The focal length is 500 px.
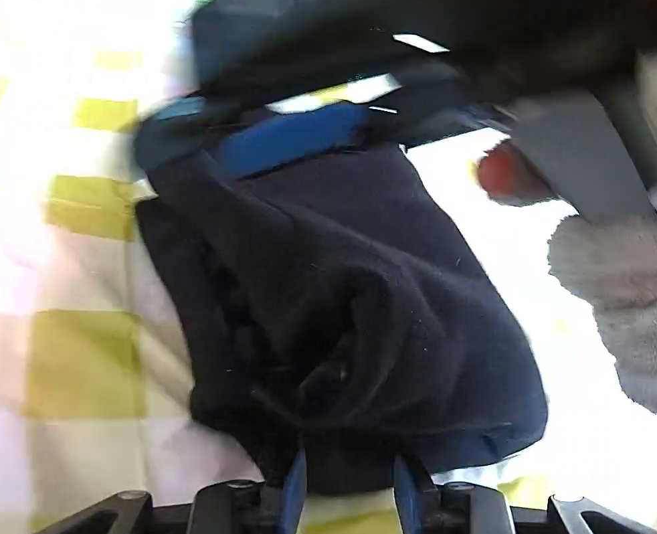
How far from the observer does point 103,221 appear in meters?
0.27

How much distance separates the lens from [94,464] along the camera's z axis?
0.17 m

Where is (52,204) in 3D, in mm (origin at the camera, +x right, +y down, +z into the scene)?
(-163, -43, 263)

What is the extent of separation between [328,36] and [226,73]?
2.3cm

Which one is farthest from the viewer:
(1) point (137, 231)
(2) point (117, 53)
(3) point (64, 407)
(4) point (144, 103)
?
(2) point (117, 53)

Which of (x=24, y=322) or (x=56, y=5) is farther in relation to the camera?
(x=56, y=5)

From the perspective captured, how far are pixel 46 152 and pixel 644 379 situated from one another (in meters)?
0.35

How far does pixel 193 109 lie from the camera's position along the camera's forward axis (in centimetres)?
10.7

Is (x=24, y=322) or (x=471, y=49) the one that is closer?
(x=471, y=49)

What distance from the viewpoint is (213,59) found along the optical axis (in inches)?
3.80

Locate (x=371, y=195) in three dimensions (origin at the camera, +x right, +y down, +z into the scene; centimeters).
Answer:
(2.1, -3.6, 24.5)

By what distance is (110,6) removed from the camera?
0.50 metres

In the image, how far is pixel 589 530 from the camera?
7.0cm

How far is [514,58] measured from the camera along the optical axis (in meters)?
0.09

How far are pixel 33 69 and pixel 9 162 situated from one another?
14.3cm

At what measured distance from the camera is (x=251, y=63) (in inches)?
3.79

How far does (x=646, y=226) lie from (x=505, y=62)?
4.8cm

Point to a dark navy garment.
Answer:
(348, 296)
